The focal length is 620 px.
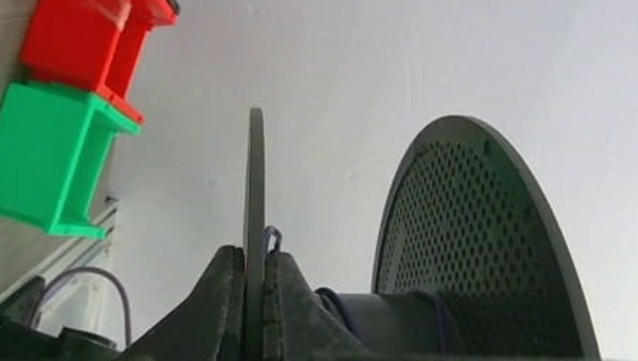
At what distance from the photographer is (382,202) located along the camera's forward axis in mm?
827

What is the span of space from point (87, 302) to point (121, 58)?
38.7 cm

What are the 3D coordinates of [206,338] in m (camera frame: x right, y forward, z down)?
(-0.016, 0.084, 0.022)

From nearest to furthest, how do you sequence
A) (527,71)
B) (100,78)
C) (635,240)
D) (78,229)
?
1. (100,78)
2. (78,229)
3. (527,71)
4. (635,240)

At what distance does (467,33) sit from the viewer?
75.4cm

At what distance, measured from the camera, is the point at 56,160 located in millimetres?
489

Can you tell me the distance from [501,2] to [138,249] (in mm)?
580

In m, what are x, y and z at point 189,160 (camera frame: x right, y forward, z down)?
(-0.177, 0.831, -0.027)

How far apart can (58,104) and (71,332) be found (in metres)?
0.236

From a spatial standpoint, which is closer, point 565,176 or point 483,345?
point 483,345

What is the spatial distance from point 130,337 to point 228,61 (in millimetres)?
451

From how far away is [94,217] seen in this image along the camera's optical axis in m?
0.796

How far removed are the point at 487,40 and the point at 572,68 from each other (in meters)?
0.103

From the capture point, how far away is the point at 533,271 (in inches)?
5.45

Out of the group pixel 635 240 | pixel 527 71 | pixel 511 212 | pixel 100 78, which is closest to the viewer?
pixel 511 212

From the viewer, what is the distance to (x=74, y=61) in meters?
0.502

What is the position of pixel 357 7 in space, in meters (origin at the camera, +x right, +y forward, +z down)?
(0.045, 0.754, -0.207)

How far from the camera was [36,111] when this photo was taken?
1.625 feet

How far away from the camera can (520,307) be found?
0.473ft

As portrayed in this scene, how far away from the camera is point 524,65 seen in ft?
2.495

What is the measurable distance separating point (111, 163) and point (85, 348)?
325mm

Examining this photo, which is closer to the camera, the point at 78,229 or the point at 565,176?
the point at 78,229

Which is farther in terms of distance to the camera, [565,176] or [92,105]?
[565,176]
